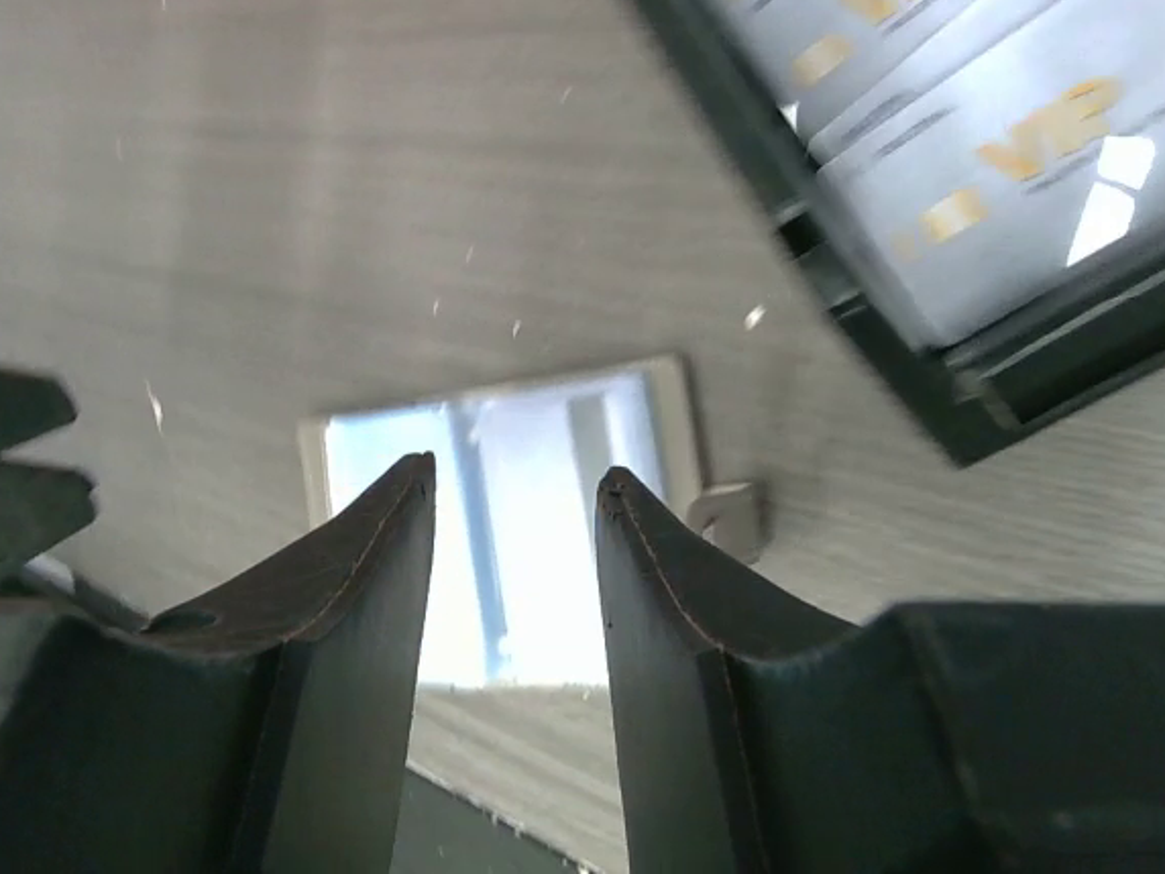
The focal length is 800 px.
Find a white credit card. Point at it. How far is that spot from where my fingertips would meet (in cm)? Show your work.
Where the fingertips would meet: pixel (511, 481), depth ~ 14.9 cm
White credit card: pixel (1027, 161), depth ~ 17.8 cm
Forward = object depth - fingertip depth = 17.8 - 14.9 = 2.9 cm
Right of the fingertips ~ 11.5 cm
Down from the fingertips ~ -6.8 cm
Total distance = sqrt(forward**2 + right**2 + down**2) = sqrt(2.9**2 + 11.5**2 + (-6.8)**2) = 13.7 cm
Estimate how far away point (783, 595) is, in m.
0.086
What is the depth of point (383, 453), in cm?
29.5
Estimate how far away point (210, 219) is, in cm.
34.5
